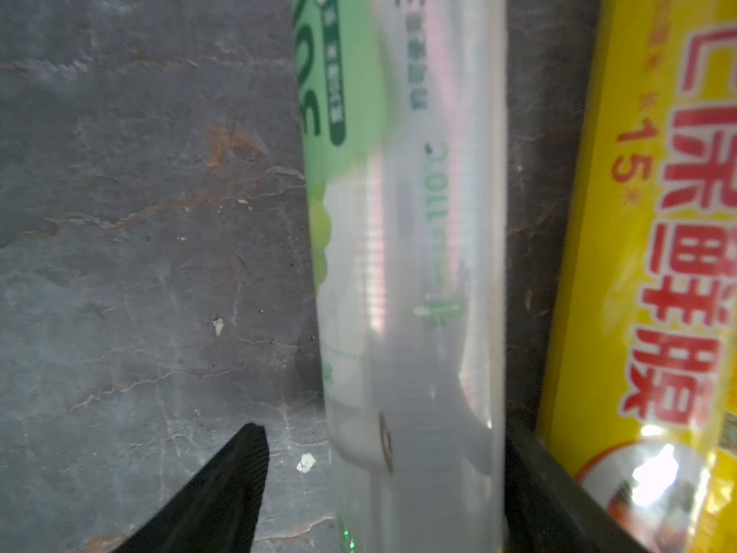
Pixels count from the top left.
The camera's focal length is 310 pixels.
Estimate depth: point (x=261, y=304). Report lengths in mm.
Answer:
112 mm.
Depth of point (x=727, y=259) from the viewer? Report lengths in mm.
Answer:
63 mm.
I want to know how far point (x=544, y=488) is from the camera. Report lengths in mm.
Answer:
72 mm.
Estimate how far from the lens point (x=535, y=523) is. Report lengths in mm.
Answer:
77 mm.
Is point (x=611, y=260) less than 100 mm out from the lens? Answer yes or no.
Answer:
Yes.
